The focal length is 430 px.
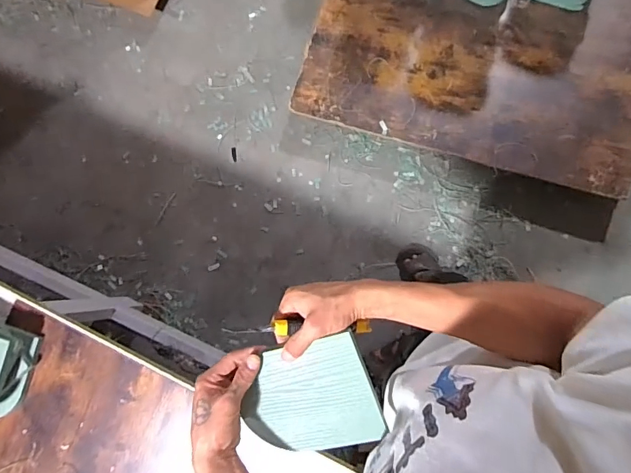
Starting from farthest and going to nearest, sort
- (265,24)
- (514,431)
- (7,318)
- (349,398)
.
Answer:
(265,24)
(7,318)
(349,398)
(514,431)

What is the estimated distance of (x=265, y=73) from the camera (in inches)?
68.04

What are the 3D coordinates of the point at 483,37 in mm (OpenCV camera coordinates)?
(595, -704, 1523)

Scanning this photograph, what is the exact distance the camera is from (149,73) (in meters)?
1.778

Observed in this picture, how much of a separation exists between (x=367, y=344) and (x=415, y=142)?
2.378 feet

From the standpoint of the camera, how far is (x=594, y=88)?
4.749 feet

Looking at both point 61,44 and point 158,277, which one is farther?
point 61,44

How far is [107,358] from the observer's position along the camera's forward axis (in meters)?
0.786

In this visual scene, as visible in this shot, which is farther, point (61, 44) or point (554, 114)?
point (61, 44)

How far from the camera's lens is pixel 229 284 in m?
1.632

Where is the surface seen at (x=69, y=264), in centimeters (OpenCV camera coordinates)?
(-93.4, 10.5, 164.2)

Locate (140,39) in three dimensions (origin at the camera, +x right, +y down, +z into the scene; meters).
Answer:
(-0.733, -0.822, 1.802)

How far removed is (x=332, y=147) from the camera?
1.663 metres

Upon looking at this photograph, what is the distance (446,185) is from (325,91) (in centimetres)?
55.7

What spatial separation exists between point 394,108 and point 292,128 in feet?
1.359

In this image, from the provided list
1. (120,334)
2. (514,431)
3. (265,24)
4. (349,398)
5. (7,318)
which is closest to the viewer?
(514,431)

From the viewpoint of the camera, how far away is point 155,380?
770 mm

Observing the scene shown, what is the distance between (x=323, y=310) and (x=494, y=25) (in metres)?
1.473

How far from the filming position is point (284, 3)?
69.08 inches

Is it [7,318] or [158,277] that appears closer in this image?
[7,318]

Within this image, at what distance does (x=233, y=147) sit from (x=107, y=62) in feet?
2.232

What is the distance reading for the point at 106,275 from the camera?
165.7 cm

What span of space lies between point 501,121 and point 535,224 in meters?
0.385
